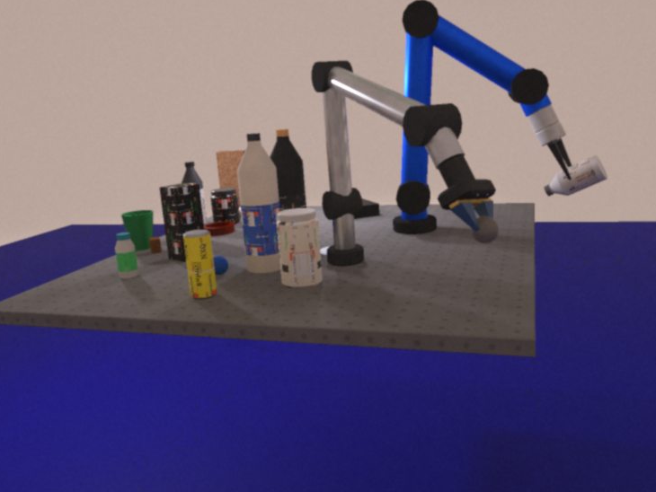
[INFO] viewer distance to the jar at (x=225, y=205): 6.5 ft
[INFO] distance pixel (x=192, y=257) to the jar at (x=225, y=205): 2.5 ft
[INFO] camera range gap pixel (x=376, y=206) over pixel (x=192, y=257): 2.5 ft
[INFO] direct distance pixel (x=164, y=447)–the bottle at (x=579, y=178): 5.8 ft
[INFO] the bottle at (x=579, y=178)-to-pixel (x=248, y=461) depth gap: 2.1 ft
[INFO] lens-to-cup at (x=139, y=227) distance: 5.6 ft
